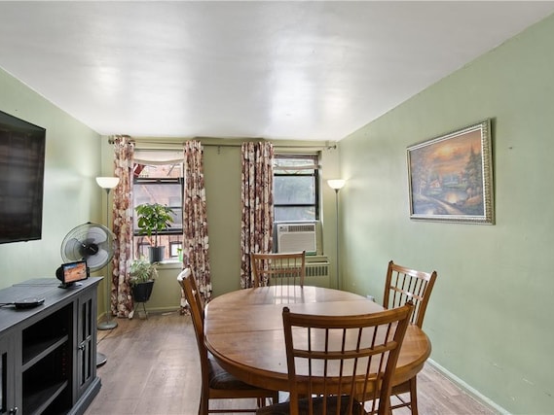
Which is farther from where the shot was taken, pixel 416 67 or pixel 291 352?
pixel 416 67

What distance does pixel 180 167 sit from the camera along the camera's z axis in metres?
4.42

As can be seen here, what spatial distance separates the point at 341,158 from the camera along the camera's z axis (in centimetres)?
462

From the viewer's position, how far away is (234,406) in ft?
7.19

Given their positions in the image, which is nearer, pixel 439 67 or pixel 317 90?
pixel 439 67

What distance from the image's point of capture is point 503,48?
196cm

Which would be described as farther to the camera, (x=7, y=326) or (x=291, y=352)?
(x=7, y=326)

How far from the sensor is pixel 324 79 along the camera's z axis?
246cm

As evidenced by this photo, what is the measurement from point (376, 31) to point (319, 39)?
1.06 feet

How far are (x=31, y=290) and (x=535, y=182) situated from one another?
3.11 metres

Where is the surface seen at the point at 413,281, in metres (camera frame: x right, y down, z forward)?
(1.25, 0.68, 2.91)

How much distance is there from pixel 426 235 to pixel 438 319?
69 centimetres

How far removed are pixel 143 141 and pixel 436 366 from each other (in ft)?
13.5

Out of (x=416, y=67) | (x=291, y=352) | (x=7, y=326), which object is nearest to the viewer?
(x=291, y=352)

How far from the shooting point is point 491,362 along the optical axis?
6.87 feet

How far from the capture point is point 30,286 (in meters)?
2.15

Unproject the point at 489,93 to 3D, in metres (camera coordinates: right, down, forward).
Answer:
(1.39, -0.74, 2.07)

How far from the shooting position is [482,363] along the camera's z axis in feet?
7.10

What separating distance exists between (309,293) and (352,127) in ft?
7.80

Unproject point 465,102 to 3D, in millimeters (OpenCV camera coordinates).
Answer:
(1345, -749, 2258)

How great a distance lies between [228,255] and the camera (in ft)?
14.4

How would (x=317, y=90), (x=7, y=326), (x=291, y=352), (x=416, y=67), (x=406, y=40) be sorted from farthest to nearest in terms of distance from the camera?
(x=317, y=90) > (x=416, y=67) > (x=406, y=40) > (x=7, y=326) > (x=291, y=352)

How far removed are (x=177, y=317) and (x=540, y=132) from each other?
3.98 m
